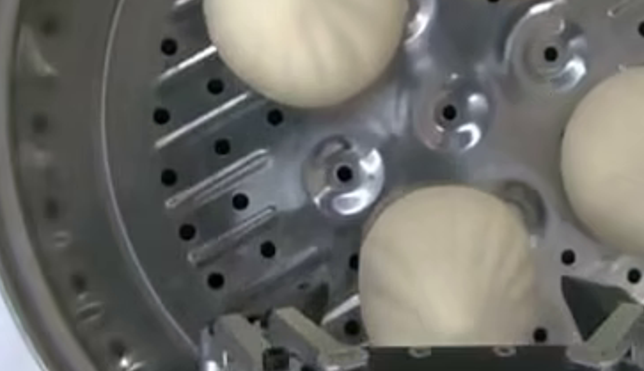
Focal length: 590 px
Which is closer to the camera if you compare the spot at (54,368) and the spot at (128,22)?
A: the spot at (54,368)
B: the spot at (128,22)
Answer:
A
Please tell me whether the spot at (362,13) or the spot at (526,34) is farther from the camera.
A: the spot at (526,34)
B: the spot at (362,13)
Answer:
A
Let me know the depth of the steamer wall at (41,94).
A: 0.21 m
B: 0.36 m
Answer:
A
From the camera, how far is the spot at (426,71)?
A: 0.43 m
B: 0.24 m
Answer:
B
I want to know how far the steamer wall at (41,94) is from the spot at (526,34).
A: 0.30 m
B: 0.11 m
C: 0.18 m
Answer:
C
